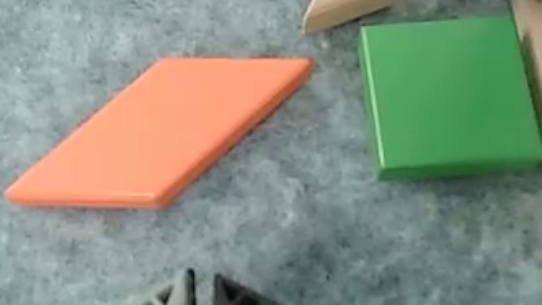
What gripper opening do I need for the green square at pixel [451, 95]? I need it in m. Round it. 0.03 m, roughly.
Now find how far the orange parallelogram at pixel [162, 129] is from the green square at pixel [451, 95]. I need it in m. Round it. That's roughly 0.06 m.
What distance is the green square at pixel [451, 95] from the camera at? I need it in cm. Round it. That's 15 cm.
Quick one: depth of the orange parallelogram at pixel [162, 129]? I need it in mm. The orange parallelogram at pixel [162, 129] sits about 157 mm away.
